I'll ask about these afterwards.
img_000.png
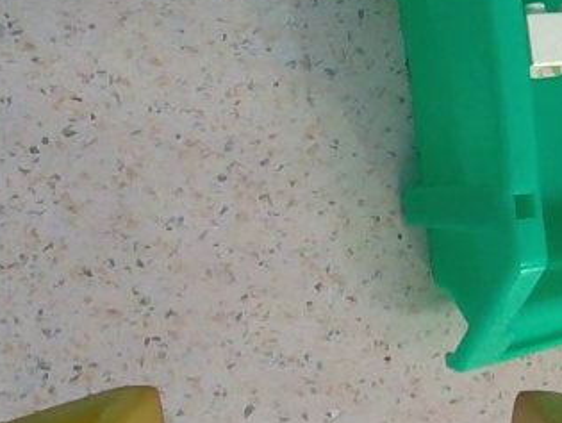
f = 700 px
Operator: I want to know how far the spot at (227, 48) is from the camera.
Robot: That's 0.247 m.
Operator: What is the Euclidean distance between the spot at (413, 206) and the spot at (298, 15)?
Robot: It's about 0.082 m.
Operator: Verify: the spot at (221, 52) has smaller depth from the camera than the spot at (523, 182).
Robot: no
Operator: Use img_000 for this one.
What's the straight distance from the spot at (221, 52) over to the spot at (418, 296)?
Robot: I'd say 0.116 m.
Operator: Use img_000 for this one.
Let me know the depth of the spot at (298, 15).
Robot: I'd say 0.253 m.
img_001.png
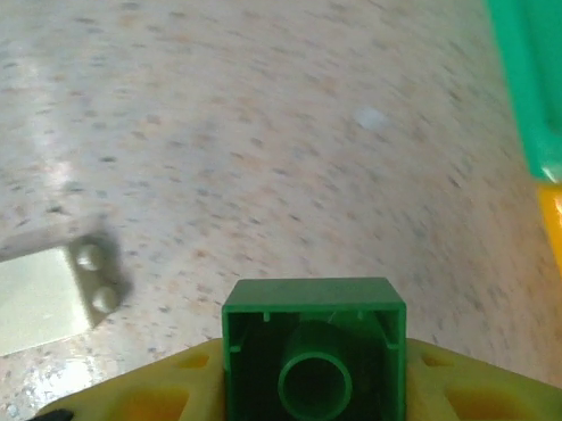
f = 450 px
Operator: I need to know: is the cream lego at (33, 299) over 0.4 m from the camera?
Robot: no
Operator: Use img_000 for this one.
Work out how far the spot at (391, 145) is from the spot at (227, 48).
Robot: I'd say 0.071 m.
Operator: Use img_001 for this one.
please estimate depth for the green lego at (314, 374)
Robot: The camera is 0.084 m from the green lego at (314, 374).
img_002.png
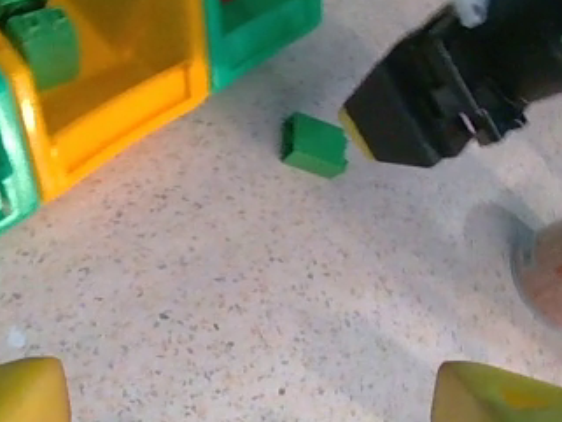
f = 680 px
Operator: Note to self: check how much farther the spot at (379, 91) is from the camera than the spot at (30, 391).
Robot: The spot at (379, 91) is 0.257 m farther back.
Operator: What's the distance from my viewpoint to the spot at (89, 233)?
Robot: Depth: 0.344 m.
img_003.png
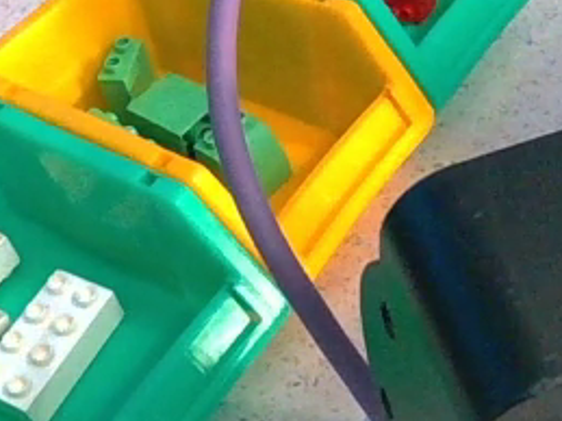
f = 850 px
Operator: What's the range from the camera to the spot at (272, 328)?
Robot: Somewhere near 0.333 m.
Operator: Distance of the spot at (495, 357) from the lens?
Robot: Roughly 0.097 m from the viewpoint.
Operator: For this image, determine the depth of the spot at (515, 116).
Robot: Approximately 0.430 m.
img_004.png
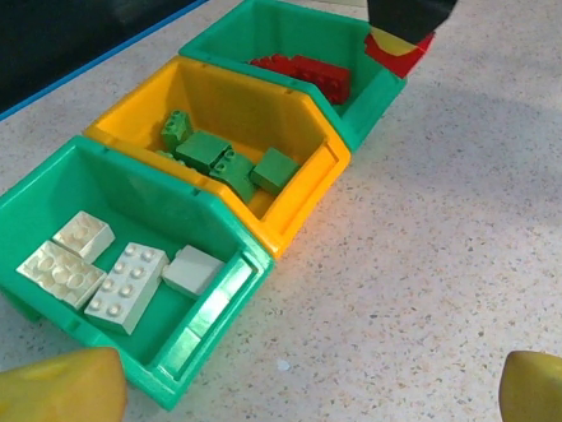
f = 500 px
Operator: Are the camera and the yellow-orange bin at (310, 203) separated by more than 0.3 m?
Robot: yes
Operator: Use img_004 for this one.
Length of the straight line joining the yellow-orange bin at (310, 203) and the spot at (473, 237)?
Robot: Straight line: 0.133 m.
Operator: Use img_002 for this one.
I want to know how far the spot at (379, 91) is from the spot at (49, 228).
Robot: That's roughly 0.176 m.
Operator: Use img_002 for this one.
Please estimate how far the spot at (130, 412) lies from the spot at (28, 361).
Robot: About 0.247 m, straight-line.
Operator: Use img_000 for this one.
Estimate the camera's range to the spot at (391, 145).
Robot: About 0.261 m.
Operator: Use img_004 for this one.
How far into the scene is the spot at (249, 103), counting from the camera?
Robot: 0.425 m from the camera.
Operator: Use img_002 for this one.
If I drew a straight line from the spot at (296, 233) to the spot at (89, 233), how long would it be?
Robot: approx 0.127 m
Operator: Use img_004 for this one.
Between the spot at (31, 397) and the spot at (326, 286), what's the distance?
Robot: Straight line: 0.313 m.
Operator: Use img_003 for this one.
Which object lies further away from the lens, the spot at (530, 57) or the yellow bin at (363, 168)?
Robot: The spot at (530, 57), it's more distant.
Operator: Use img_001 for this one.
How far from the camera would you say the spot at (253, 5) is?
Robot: It's roughly 0.153 m from the lens.
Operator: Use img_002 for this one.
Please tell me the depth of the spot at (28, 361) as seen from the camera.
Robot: I'd say 0.087 m.
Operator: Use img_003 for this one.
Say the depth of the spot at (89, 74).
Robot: That's 0.438 m.
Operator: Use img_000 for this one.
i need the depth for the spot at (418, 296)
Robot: 0.263 m from the camera.
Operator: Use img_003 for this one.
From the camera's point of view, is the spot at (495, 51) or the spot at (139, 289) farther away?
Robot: The spot at (495, 51).
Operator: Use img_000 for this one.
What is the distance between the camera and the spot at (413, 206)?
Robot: It's roughly 0.255 m from the lens.
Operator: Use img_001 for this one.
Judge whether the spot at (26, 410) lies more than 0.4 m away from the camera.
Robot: no
